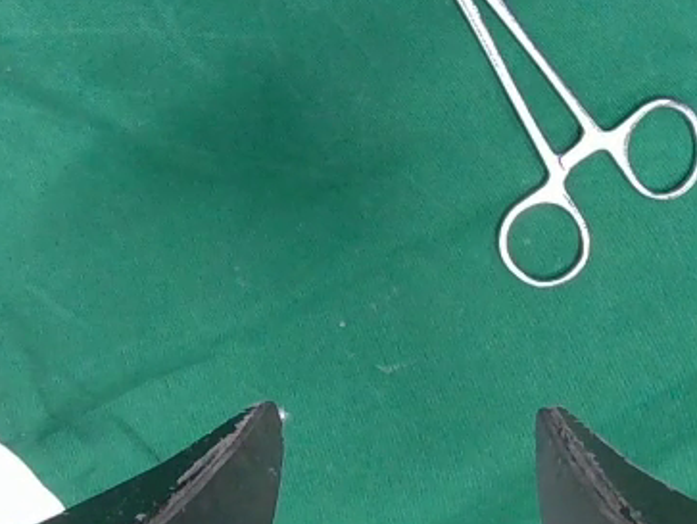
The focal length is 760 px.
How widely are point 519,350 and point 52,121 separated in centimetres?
14.8

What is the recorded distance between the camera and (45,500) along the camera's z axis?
240 mm

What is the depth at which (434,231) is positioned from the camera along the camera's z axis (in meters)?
0.225

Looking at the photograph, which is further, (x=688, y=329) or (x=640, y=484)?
(x=688, y=329)

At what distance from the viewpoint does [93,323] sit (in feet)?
0.740

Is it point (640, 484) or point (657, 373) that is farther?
point (657, 373)

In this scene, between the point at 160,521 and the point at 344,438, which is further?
the point at 344,438

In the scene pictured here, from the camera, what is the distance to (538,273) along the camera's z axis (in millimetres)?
231

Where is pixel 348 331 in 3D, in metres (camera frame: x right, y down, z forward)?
(0.000, 0.021, 0.232)

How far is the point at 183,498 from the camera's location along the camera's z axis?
0.095 m

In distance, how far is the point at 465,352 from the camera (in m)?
0.237

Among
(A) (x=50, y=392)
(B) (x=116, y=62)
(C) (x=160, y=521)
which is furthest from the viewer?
(A) (x=50, y=392)

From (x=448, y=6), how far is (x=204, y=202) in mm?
85

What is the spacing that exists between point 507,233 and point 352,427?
0.079 meters

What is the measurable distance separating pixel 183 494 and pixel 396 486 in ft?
0.531

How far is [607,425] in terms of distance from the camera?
24.8 centimetres

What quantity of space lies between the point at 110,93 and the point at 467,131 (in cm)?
9.5

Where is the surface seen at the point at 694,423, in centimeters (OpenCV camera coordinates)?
(12.2, 5.7, 25.1)

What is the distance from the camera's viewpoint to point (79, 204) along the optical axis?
0.215 metres

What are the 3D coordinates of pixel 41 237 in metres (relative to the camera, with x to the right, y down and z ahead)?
(-0.083, -0.006, 0.217)

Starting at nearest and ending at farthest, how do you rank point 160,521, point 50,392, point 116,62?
point 160,521
point 116,62
point 50,392

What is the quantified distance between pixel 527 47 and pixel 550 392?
0.109 metres

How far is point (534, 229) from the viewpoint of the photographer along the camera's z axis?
0.227 meters
